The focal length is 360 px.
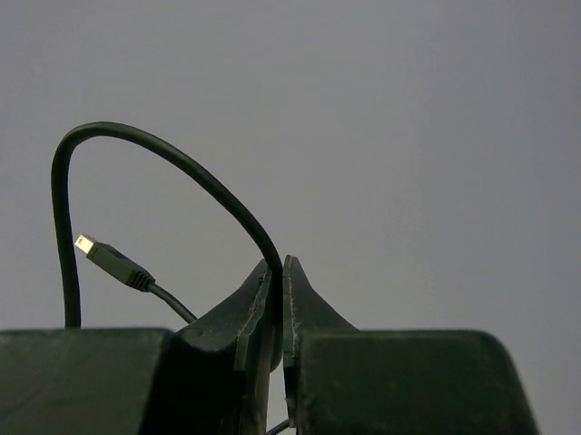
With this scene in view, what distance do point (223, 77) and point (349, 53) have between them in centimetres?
12.9

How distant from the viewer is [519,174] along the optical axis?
0.369m

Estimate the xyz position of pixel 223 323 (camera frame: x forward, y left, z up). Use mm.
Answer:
(81, 16, -24)

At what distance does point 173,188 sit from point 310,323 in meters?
0.352

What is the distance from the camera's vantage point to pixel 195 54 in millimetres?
364

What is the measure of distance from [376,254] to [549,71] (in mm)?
245

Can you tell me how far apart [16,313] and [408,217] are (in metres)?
0.499

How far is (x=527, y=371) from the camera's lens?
45.9 cm

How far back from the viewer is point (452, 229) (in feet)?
1.299

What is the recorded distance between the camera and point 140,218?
412 millimetres

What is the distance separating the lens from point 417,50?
33.7 centimetres

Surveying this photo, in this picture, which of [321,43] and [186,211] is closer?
[321,43]

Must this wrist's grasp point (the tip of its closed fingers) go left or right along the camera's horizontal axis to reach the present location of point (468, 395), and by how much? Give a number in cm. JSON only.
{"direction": "right", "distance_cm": 2.0}

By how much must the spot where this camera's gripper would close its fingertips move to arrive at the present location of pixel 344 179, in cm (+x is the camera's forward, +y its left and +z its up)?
(23.6, -6.1, 6.2)

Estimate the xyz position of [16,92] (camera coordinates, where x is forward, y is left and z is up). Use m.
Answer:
(0.383, 0.298, 0.138)

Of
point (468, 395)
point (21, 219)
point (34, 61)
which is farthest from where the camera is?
point (21, 219)

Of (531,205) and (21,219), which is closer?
(531,205)

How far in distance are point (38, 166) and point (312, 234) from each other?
32.0cm

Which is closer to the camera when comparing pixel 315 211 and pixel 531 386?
pixel 315 211

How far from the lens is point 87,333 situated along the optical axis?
0.034m

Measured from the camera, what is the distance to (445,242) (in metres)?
0.402

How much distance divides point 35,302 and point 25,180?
0.515ft

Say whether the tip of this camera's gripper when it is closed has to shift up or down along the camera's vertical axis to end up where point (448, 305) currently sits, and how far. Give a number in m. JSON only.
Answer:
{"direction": "down", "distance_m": 0.085}

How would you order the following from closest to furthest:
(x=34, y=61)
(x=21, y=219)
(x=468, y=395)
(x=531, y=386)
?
(x=468, y=395)
(x=34, y=61)
(x=21, y=219)
(x=531, y=386)

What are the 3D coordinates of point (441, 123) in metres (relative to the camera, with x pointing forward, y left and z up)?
(0.358, -0.150, 0.097)

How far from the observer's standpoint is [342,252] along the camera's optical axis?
41.4 centimetres

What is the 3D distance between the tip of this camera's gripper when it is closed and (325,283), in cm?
28.9
